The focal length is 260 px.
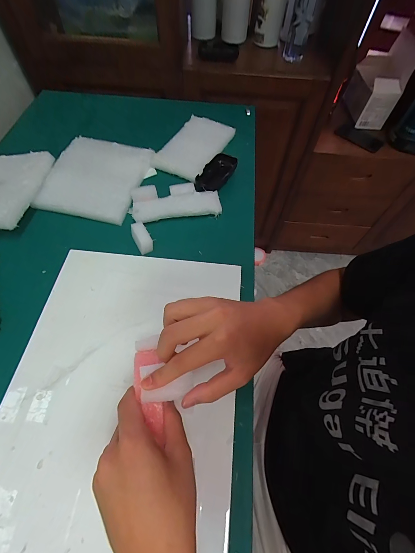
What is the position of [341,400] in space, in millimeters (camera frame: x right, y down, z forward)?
(136, 127, 263)

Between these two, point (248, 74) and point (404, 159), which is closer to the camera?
point (248, 74)

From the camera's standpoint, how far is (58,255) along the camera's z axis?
459 millimetres

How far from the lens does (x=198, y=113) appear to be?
742 mm

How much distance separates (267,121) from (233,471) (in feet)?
3.073

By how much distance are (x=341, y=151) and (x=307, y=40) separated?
1.185ft

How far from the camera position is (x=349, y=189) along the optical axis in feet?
3.368

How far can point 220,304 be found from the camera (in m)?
0.248

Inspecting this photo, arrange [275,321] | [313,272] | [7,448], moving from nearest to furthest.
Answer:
[275,321] < [7,448] < [313,272]

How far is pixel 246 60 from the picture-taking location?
0.758 meters

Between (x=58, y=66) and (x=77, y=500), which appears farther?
(x=58, y=66)

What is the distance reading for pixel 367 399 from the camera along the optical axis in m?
0.233

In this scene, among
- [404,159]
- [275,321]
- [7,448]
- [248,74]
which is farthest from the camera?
[404,159]

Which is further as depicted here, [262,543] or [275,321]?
[262,543]

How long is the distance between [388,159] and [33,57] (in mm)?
1169

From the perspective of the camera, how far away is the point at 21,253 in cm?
45.2

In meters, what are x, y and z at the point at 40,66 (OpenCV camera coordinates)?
(-0.496, -0.624, 0.776)

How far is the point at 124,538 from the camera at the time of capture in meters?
0.176

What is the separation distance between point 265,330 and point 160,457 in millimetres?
137

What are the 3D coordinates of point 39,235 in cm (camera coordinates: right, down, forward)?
(-30.7, -7.5, 47.6)

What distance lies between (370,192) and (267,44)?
0.645 meters

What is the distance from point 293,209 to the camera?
1133 millimetres

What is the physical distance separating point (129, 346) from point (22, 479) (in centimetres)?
18.1
